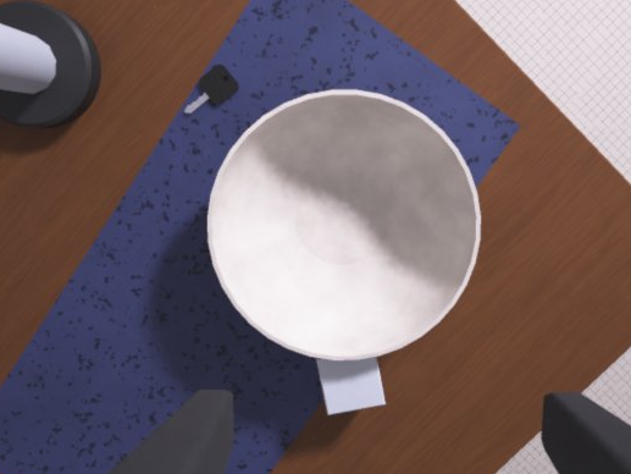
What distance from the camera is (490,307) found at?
0.44 meters

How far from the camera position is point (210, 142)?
16.73 inches

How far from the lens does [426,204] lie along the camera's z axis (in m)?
0.41

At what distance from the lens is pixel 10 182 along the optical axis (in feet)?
1.43

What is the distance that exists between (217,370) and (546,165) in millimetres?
308

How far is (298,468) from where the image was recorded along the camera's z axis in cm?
46.9

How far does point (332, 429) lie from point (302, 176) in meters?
0.21

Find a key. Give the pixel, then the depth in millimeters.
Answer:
(215, 87), 415 millimeters

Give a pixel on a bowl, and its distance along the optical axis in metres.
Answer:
[343,225], 0.429 metres

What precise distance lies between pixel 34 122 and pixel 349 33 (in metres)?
0.24

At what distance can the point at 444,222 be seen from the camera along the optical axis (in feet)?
1.32

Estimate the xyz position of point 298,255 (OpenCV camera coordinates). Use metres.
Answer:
(-0.013, 0.015, 0.432)

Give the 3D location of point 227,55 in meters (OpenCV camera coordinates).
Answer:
(-0.066, -0.137, 0.414)

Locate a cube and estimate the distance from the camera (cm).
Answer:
(350, 384), 40.9 cm

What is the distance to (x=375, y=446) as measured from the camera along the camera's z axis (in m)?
0.46

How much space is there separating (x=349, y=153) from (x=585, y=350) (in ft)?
0.82

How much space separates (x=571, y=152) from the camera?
419 mm
